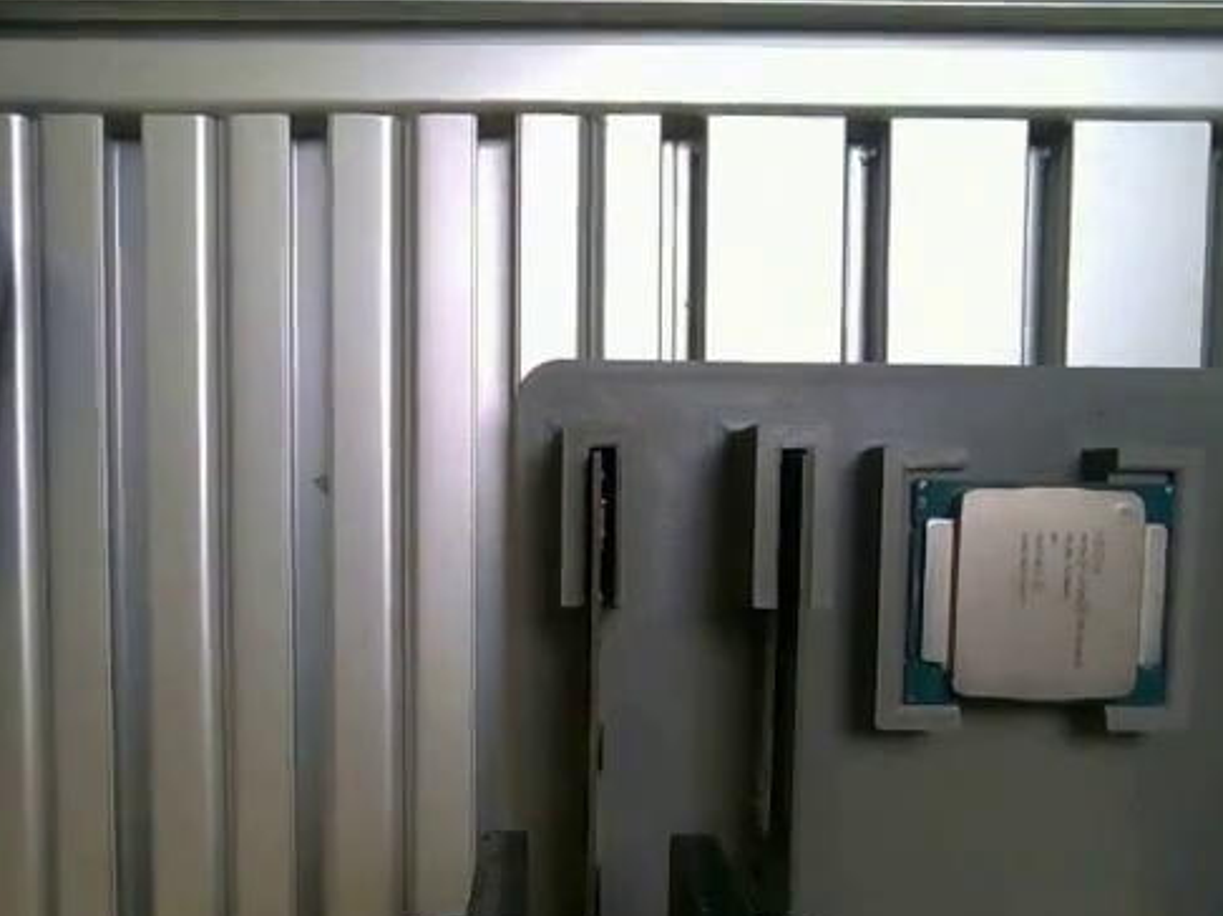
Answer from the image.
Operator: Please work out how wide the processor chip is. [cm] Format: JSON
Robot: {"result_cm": 4}
